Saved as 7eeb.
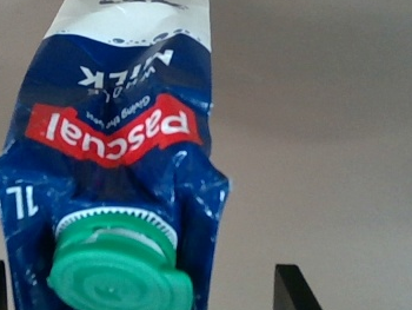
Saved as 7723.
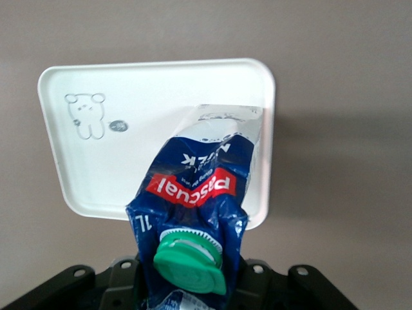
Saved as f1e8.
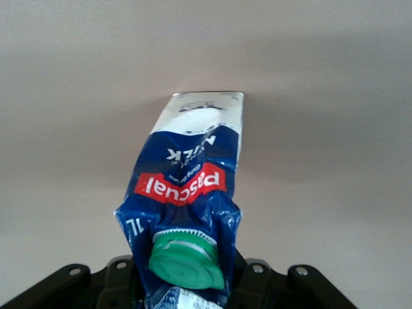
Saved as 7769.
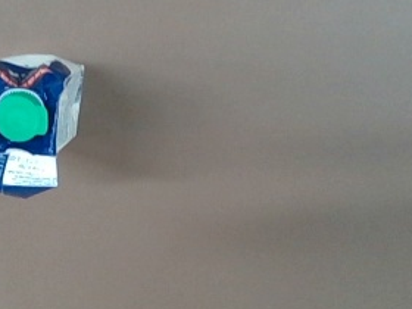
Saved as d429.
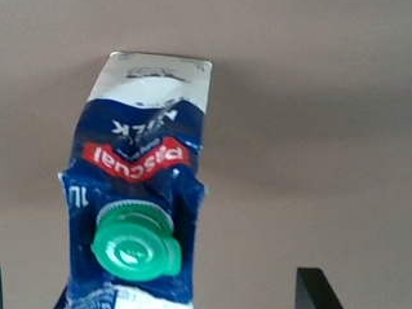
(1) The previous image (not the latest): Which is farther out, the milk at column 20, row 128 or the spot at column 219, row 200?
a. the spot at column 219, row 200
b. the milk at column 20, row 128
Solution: a
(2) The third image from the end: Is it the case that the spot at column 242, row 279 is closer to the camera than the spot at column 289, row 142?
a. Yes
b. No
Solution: a
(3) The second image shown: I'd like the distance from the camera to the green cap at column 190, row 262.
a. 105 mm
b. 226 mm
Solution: a
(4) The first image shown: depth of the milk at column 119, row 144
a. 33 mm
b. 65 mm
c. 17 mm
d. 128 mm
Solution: d
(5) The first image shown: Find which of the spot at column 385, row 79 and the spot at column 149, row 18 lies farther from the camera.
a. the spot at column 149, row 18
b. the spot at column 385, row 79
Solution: b
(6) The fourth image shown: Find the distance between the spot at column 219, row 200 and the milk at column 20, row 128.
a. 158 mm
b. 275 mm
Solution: b
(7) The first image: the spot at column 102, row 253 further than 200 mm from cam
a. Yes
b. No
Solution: b
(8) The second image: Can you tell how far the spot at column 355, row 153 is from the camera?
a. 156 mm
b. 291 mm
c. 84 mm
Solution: b
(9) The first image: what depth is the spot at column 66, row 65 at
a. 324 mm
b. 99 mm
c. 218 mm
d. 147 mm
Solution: d
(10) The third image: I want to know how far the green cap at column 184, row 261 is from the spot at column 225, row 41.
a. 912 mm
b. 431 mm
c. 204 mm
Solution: c
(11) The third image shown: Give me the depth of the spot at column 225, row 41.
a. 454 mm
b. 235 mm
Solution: b
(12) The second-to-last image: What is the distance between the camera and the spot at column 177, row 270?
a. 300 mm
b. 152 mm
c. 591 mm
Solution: c
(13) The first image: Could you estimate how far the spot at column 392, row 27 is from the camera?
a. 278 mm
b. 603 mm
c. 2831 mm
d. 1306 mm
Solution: a
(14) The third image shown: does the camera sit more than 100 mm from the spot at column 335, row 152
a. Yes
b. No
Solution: a
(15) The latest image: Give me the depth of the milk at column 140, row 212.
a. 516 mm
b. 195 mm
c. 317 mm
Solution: b
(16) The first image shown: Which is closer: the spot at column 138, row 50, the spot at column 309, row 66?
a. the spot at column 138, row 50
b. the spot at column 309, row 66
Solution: a
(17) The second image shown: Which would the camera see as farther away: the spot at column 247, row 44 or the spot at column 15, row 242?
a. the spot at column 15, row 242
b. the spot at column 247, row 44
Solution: a
